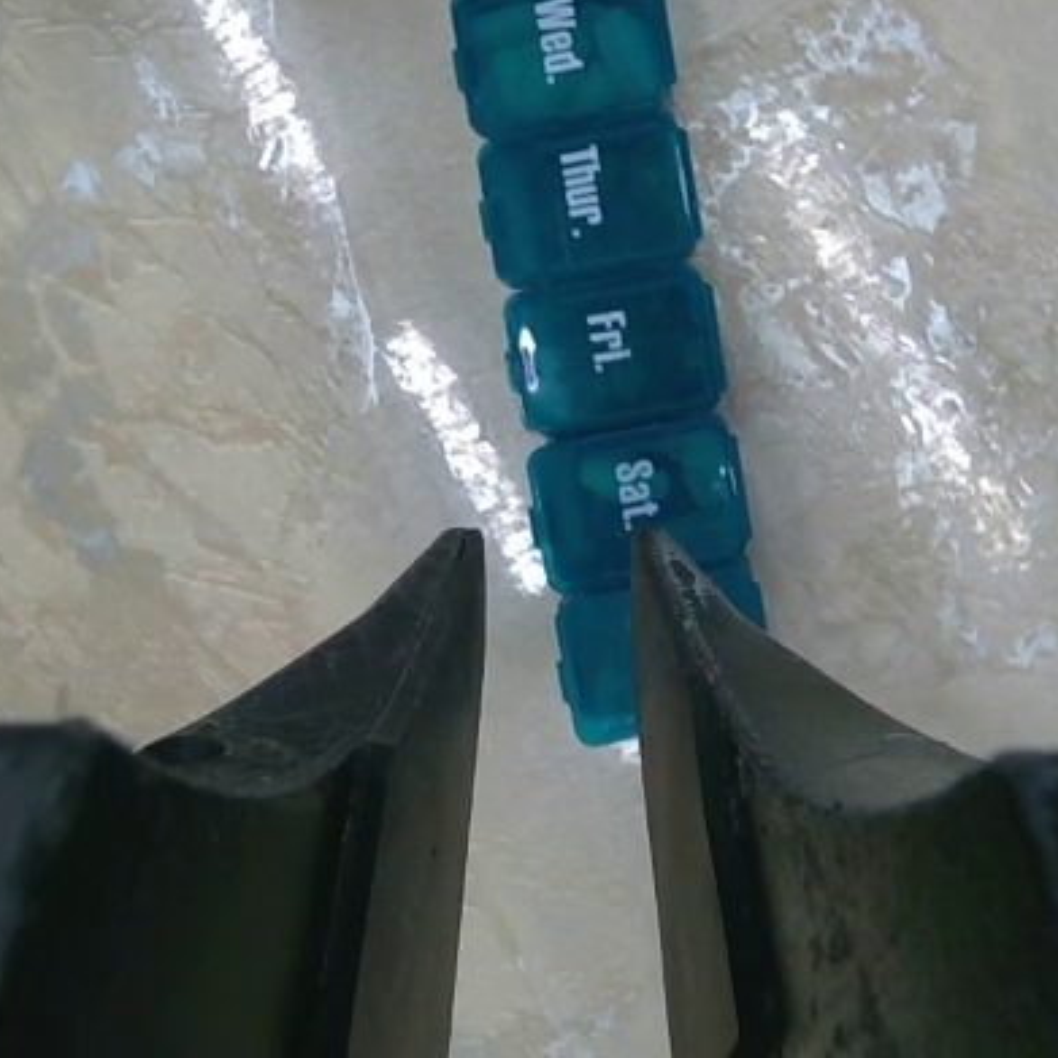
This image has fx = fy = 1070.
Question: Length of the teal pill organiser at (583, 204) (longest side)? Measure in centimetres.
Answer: 4.0 centimeters

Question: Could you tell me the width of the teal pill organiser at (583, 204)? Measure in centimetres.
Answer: 2.5 centimeters

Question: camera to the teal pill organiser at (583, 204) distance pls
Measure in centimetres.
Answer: 19.9 centimeters

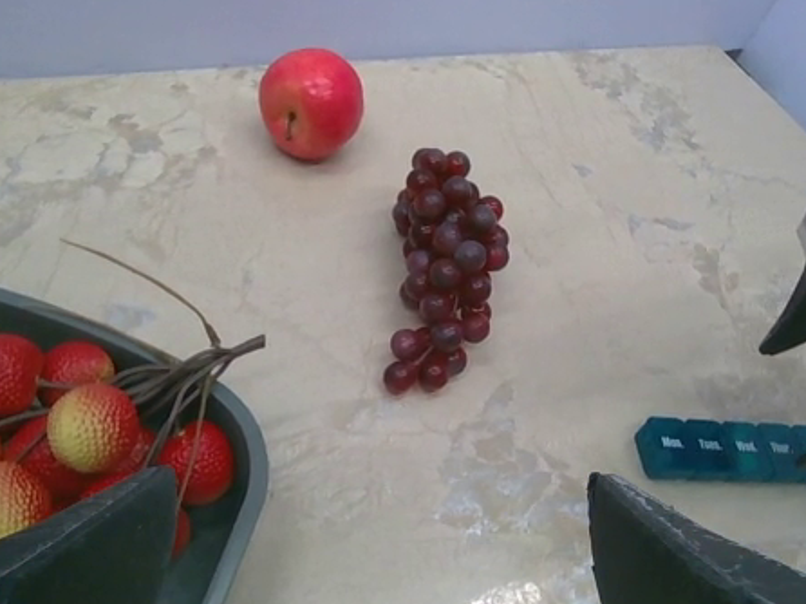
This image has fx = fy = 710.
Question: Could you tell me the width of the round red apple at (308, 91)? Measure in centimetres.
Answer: 7.6 centimeters

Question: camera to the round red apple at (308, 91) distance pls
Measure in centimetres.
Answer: 50.4 centimeters

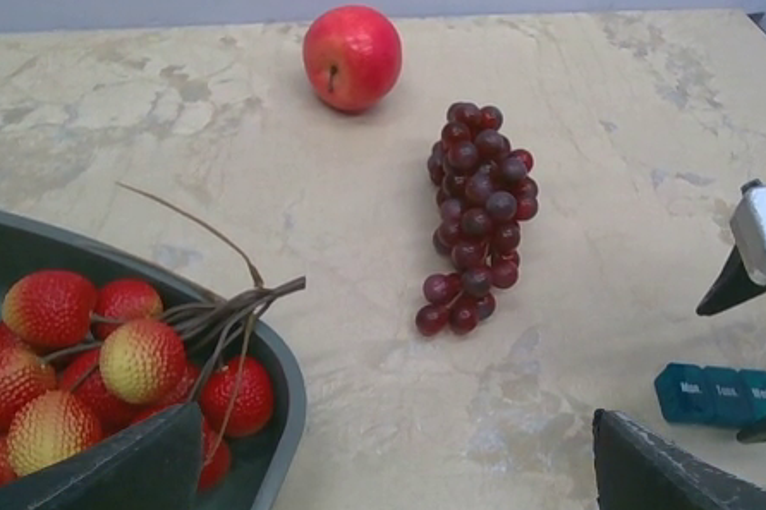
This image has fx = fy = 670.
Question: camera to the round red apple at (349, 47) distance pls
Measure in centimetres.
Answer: 50.4 centimeters

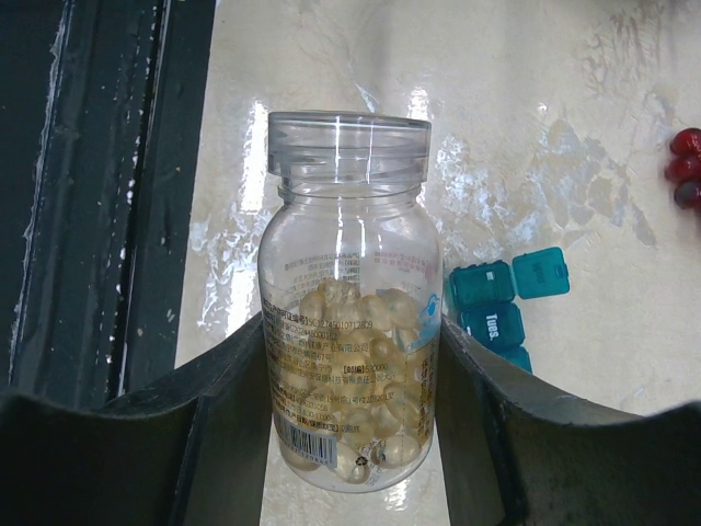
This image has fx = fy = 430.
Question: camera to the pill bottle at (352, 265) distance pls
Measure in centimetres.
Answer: 10.1 centimeters

